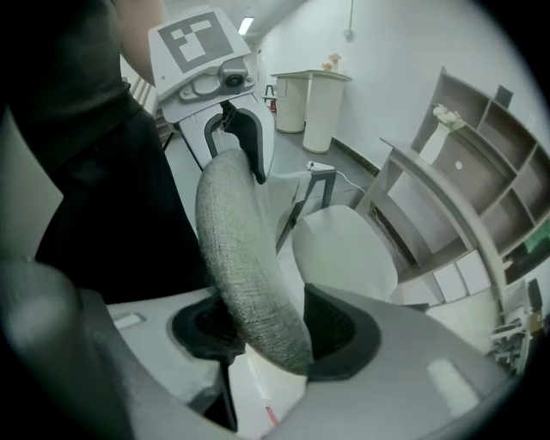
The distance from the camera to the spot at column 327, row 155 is 122 centimetres.
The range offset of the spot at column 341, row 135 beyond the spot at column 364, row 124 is 33 centimetres.
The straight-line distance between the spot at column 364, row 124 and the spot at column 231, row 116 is 148 centimetres.
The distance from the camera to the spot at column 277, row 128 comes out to 167 centimetres.
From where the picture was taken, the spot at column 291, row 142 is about 142 centimetres away.
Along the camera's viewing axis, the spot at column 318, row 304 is 7 centimetres out.
